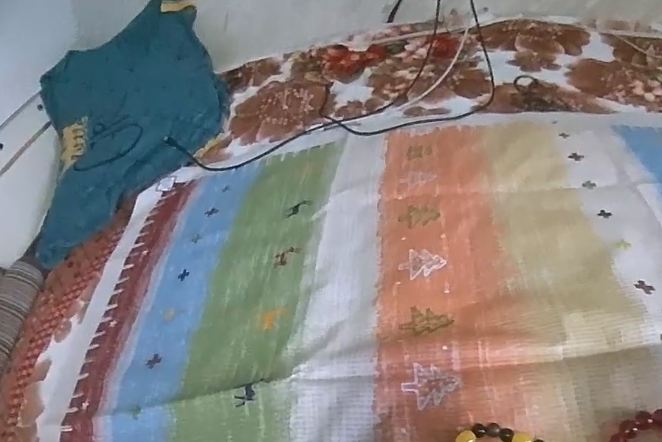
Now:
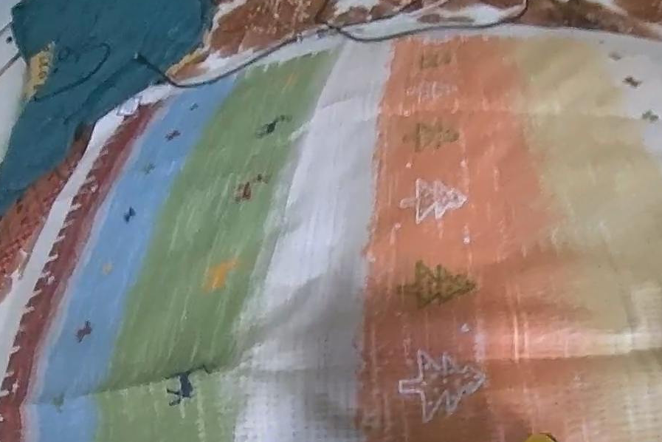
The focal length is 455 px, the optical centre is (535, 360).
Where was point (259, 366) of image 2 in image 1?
[305, 376]
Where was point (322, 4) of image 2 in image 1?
[324, 97]
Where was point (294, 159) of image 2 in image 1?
[317, 235]
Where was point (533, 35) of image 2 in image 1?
[498, 121]
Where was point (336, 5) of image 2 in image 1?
[335, 99]
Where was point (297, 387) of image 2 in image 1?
[332, 389]
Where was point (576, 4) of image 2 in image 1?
[535, 88]
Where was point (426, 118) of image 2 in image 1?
[415, 202]
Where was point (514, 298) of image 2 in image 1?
[480, 327]
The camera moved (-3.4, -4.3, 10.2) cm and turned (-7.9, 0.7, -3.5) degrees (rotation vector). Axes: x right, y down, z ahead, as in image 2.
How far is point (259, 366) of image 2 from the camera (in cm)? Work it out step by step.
Match in image 1: (305, 376)
Lens distortion: too large to triangulate
Depth ~ 20.6 cm
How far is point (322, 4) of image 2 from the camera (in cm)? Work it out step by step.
Match in image 1: (324, 97)
Lens distortion: too large to triangulate
Depth ~ 43.2 cm
